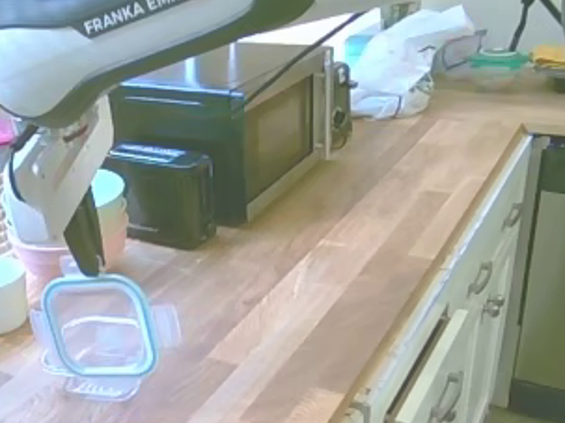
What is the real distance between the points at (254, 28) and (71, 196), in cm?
29.9
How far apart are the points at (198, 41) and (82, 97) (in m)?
0.096
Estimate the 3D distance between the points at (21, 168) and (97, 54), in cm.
17.5
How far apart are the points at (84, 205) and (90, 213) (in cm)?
1.6
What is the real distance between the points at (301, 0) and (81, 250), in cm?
40.3
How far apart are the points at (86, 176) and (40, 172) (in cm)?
9.9
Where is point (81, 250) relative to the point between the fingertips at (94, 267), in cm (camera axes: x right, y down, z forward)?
-0.9, -1.7, -2.7
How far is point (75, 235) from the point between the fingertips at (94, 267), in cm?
5.5
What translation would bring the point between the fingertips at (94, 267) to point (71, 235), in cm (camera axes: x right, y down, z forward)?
-1.7, -3.2, -4.2
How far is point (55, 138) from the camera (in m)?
0.651
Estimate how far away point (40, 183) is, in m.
0.620
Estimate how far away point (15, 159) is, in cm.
61.0
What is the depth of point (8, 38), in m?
0.483
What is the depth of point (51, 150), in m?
0.640
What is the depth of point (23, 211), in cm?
62.8
